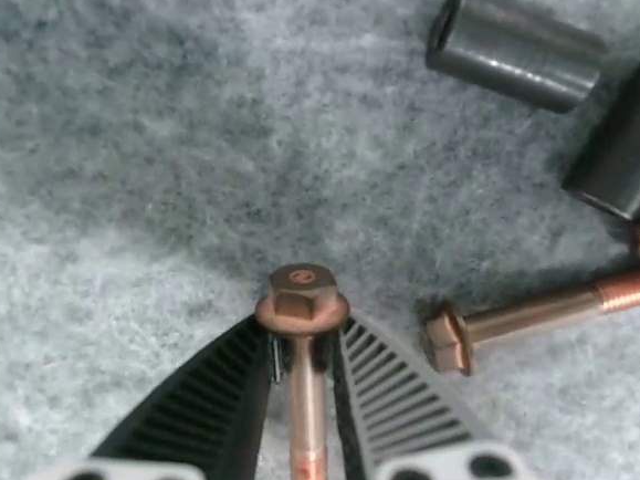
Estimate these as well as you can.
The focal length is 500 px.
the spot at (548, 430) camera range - 15.1 centimeters
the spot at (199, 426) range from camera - 8.9 centimeters
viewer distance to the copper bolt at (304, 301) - 10.7 centimeters
